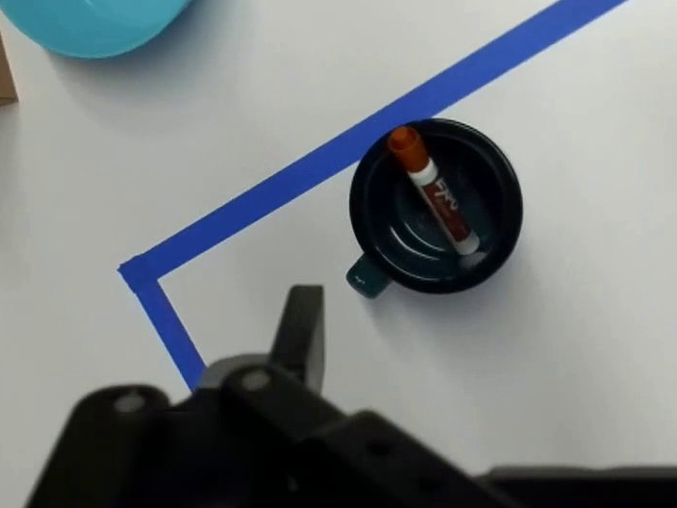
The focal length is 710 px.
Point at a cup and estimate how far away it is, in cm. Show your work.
Position in the image: (413, 260)
Endpoints: (349, 208), (522, 208)
Span in the image = 522 − 349 = 173 px
Physical span ≈ 10.3 cm
Distance from the camera = focal length × physical span / span in the image = 710 × 10.3 / 173 = 42.3 cm
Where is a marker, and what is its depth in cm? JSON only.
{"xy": [408, 149], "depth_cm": 39.9}
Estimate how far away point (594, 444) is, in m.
0.50
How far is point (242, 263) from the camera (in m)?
0.55
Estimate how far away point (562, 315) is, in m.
0.50
